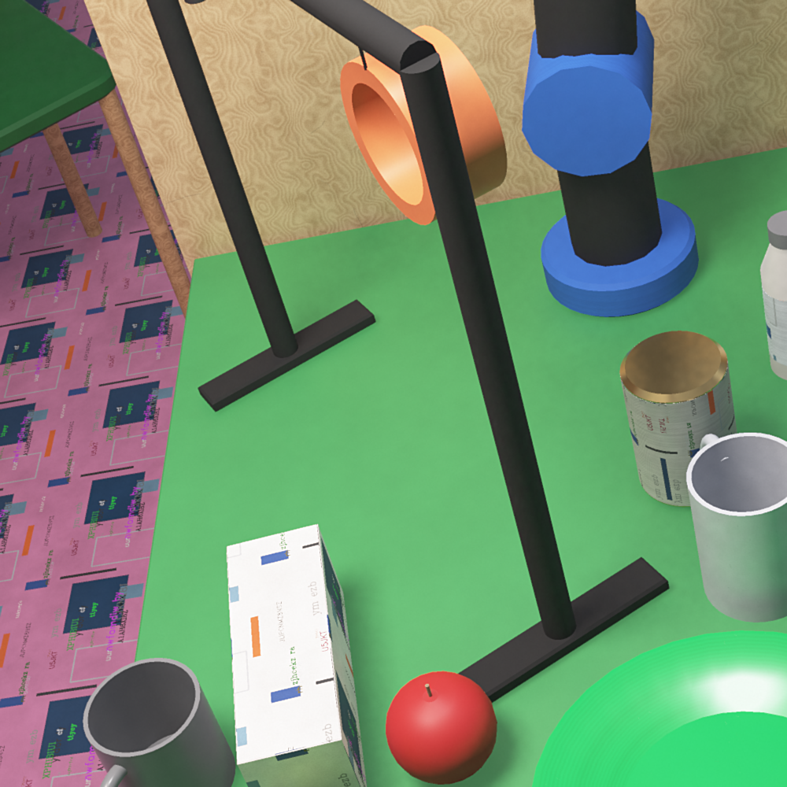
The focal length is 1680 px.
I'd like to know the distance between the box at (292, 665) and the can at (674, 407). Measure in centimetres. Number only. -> 30.9
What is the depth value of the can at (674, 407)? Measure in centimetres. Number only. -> 113.7
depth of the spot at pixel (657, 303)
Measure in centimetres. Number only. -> 137.1
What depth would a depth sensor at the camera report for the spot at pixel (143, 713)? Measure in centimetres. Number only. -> 113.1
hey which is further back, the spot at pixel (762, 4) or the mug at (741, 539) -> spot at pixel (762, 4)
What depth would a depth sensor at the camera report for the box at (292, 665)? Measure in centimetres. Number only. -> 108.0
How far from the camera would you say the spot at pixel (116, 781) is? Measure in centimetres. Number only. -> 105.0
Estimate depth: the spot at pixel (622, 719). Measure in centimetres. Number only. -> 106.7
